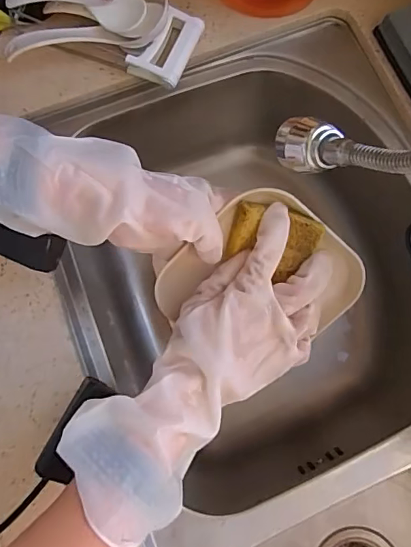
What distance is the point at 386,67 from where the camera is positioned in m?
0.485

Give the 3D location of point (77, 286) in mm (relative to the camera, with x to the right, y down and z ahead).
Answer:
(-125, 11, 469)

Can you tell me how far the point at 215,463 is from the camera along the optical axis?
0.583 metres

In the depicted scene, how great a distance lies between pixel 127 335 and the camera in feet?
2.050

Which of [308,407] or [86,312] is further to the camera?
[308,407]

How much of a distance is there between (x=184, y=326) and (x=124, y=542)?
0.449 ft

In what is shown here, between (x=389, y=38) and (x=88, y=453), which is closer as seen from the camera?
(x=88, y=453)

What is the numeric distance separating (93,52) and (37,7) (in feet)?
0.227

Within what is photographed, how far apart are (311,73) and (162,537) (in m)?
0.481

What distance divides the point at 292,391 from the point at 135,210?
39.7cm

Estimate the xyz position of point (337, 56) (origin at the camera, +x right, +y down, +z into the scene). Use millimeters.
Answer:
(153, -253, 513)

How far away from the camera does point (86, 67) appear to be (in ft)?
1.551

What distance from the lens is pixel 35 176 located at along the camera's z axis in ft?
1.055

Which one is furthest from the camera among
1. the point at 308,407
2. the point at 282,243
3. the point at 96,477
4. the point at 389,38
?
the point at 308,407

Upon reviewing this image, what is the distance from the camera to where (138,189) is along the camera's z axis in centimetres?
32.8

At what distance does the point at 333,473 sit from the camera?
1.463 feet

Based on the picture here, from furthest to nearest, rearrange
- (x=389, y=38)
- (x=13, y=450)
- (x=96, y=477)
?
(x=389, y=38) → (x=13, y=450) → (x=96, y=477)

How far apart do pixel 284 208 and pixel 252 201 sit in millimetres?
27

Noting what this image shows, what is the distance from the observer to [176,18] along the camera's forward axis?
46.4 centimetres

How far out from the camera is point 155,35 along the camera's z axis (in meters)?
0.435

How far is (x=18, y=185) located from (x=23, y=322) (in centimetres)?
15.2

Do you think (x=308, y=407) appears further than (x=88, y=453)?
Yes

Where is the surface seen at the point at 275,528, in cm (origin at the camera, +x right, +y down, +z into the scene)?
(6.0, 21.5, 43.8)
